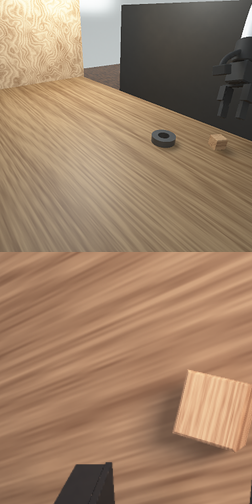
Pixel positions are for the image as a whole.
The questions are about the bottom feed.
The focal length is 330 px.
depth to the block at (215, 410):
14.9 cm
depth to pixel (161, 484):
19.2 cm
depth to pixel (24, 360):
25.0 cm
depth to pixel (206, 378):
15.2 cm
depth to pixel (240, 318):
17.8 cm
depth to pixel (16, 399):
25.0 cm
